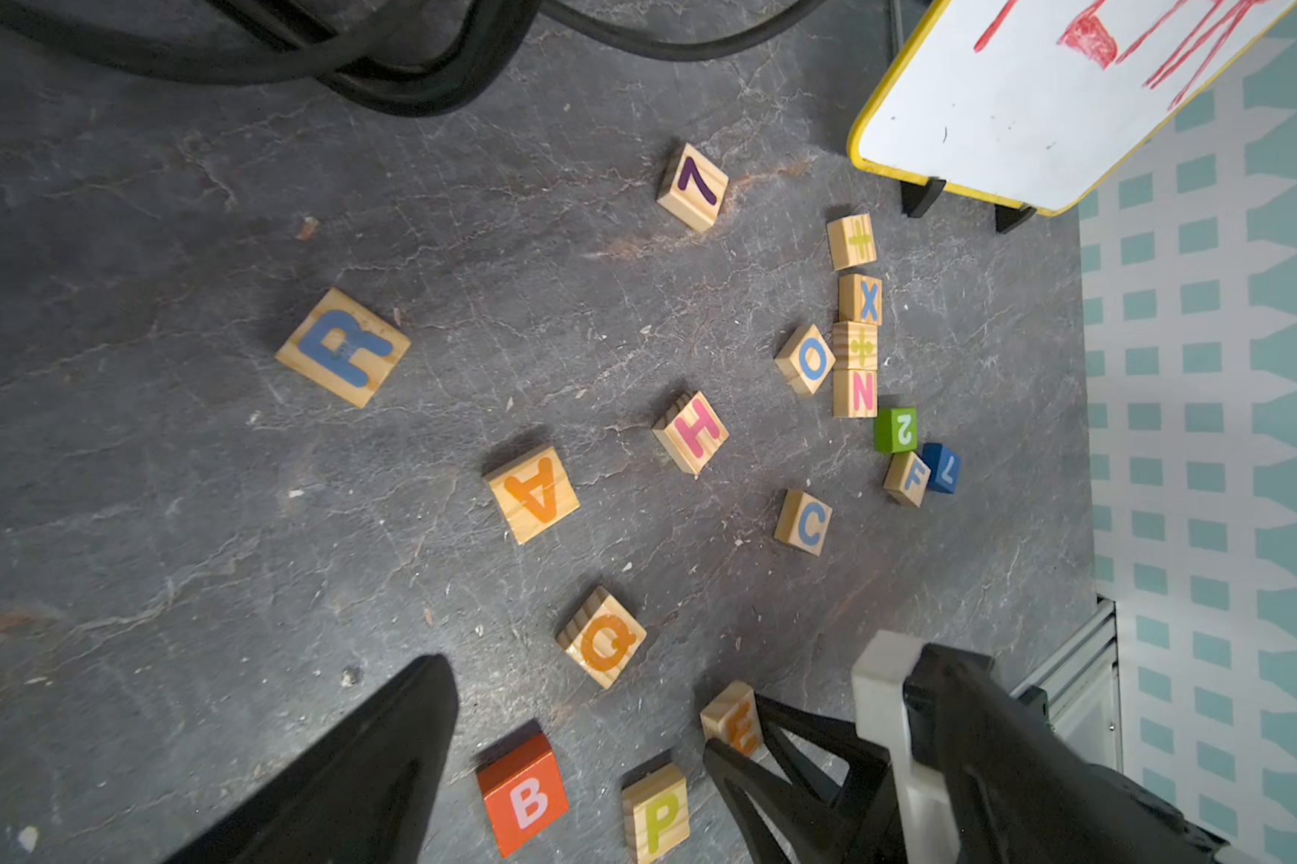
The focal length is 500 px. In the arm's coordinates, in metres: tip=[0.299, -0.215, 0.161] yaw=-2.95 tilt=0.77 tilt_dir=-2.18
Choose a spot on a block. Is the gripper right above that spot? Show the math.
Block: pixel (345, 349)
Spot straight below the gripper: (497, 541)
Error right in the picture ≈ -0.055 m
Error up in the picture ≈ 0.073 m
Picture right, in the arm's axes = (cos(yaw), sin(yaw)) = (cos(-2.95), sin(-2.95)) = (-0.982, -0.190)
Picture up, in the arm's axes = (-sin(yaw), cos(yaw)) = (0.190, -0.982)
Move = error right × picture right + error up × picture up = -0.055 × (-0.982, -0.190) + 0.073 × (0.190, -0.982) = (0.068, -0.061) m
Goal = tip + move = (0.299, -0.215) + (0.068, -0.061) = (0.367, -0.276) m
Length of the move = √(0.068² + (-0.061)²) = 0.091 m
Lined up (within 0.02 m)? 0.091 ≥ 0.02, so no
